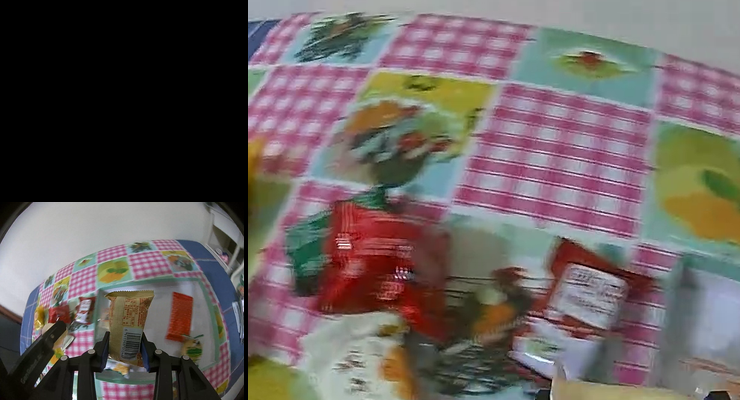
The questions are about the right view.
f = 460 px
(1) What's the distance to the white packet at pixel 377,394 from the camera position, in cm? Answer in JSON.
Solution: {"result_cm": 21.0}
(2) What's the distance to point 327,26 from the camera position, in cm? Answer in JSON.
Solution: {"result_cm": 44.5}
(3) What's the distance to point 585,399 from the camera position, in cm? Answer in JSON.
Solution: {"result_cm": 9.9}
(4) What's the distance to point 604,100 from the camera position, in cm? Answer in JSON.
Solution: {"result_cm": 35.7}
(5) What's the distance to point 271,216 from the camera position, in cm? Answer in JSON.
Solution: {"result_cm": 31.4}
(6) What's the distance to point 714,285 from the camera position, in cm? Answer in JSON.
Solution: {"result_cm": 24.6}
